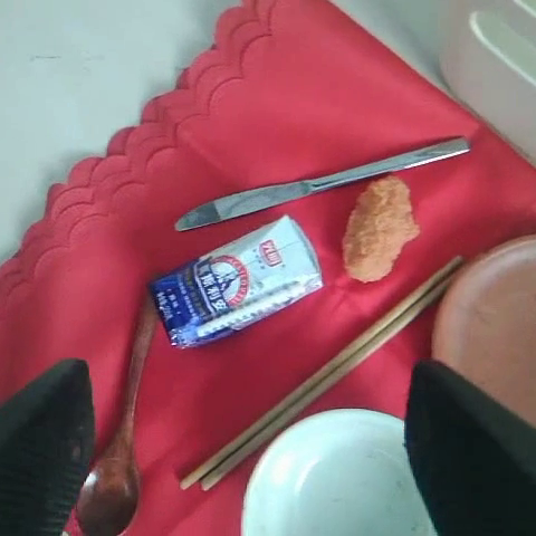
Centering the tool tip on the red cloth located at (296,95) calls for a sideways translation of 37 mm right.
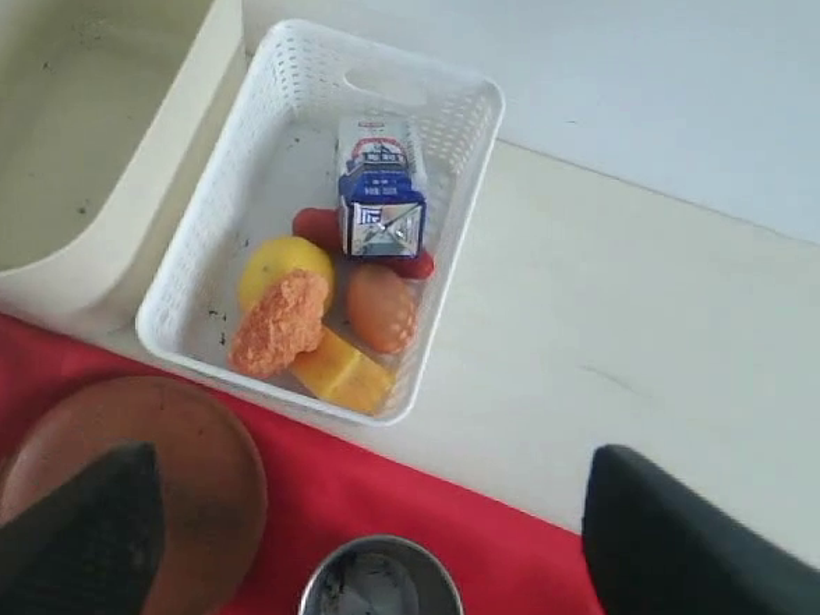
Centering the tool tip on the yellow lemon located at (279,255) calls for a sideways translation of 51 mm left.
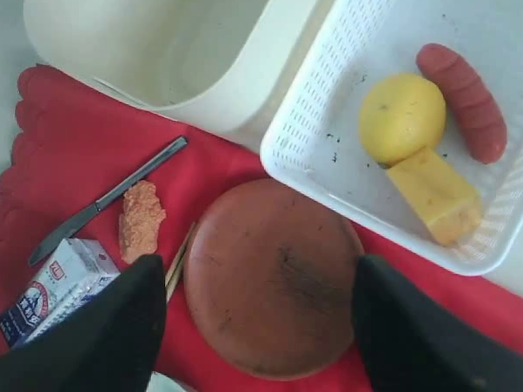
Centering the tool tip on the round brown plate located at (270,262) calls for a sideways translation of 11 mm right.
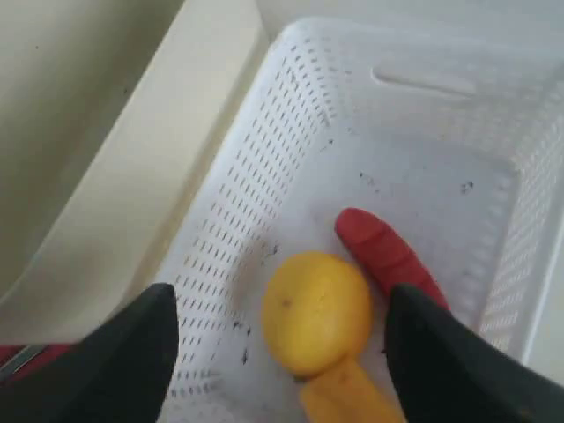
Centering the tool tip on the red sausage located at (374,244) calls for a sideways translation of 51 mm right.
